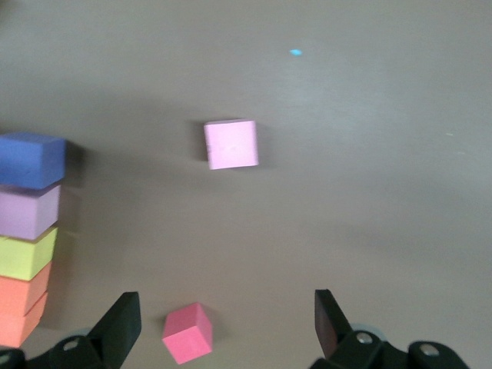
**Question:** Checking alignment with the pale yellow block at pixel (23, 257): does the arm go left or right?
**Answer:** left

**Question:** camera to the purple block at pixel (28, 211) distance pls
Report lengths in millimeters. Leave out the unit.
**Answer:** 388

**Question:** Give me the side offset to the pink block at pixel (187, 338), measured from the fingertips. Report lengths in millimeters.
**Answer:** left 83

**Question:** The purple block at pixel (28, 211) is to the right of the end effector, true? Return a boolean.
**Answer:** false

